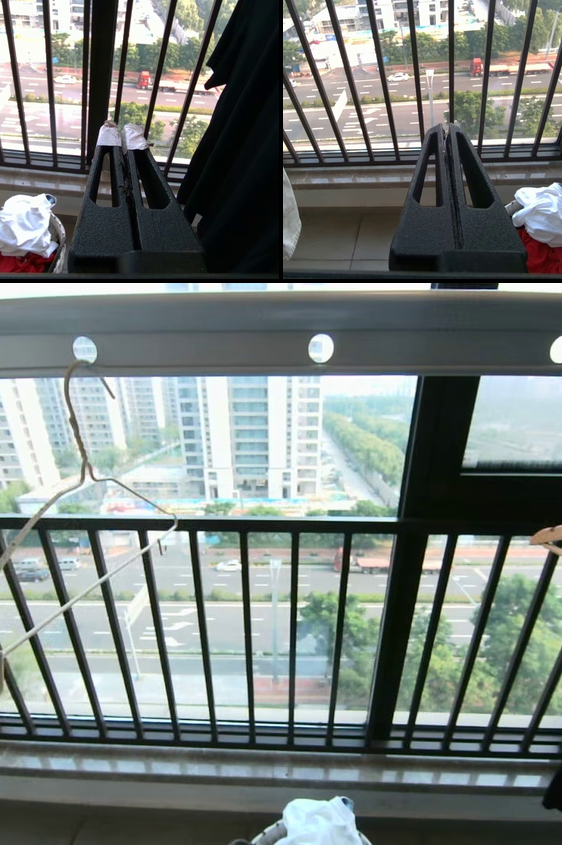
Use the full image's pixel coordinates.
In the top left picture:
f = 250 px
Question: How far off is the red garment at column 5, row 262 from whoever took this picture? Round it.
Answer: approx. 73 centimeters

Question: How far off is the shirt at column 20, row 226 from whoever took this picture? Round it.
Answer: approx. 76 centimeters

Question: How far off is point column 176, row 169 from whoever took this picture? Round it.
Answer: approx. 133 centimeters

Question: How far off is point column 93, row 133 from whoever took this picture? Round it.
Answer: approx. 107 centimeters

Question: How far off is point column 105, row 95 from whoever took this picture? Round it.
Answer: approx. 98 centimeters

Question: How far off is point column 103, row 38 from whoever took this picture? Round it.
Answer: approx. 84 centimeters

